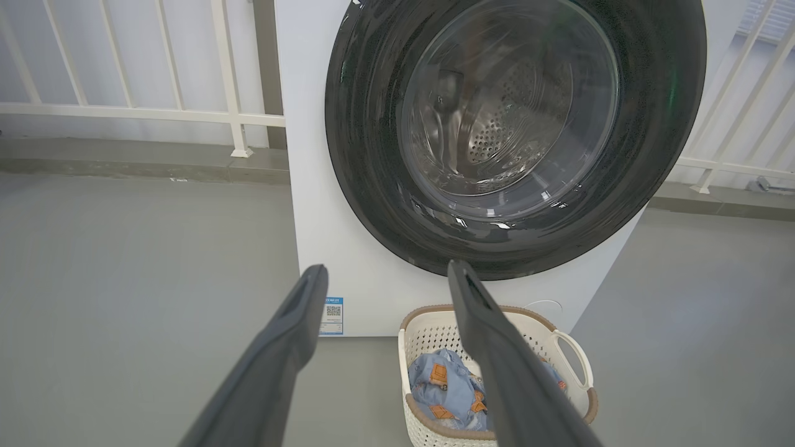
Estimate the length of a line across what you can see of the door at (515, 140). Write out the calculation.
True size ≈ 46.6 cm
Edge pixels: (327, 140), (686, 140)
Size in pixels = 686 − 327 = 359 px
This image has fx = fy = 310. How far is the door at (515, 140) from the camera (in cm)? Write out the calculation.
Depth = focal length × true size / size in pixels = 310 × 46.6 / 359 = 40.2 cm
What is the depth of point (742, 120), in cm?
127.9
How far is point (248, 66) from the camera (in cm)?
108.4
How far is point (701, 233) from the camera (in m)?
1.23
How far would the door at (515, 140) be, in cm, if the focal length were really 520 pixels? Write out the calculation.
Depth = focal length × true size / size in pixels = 520 × 46.6 / 359 = 67.5 cm
